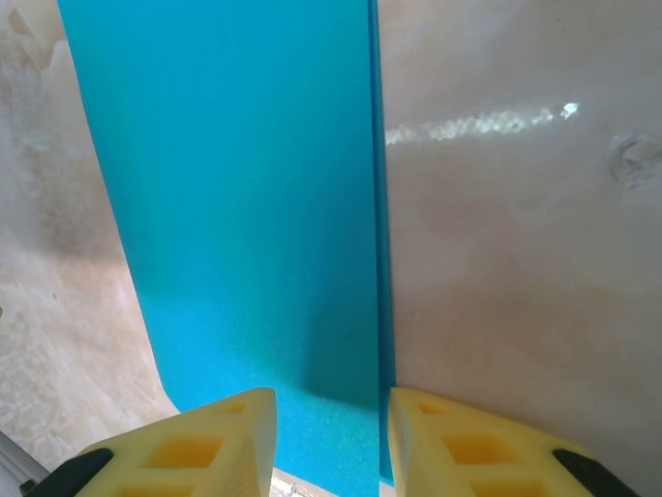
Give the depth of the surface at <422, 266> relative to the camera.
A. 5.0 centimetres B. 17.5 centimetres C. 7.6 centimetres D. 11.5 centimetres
C. 7.6 centimetres
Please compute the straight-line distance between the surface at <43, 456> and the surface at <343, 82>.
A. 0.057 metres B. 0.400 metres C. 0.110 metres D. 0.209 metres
B. 0.400 metres
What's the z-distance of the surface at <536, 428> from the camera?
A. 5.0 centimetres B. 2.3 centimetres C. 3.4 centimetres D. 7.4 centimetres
D. 7.4 centimetres
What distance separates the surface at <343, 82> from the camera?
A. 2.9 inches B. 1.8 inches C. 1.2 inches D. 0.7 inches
A. 2.9 inches
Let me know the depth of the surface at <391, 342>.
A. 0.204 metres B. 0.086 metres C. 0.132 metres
B. 0.086 metres
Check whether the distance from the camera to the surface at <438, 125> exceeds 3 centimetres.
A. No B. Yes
B. Yes
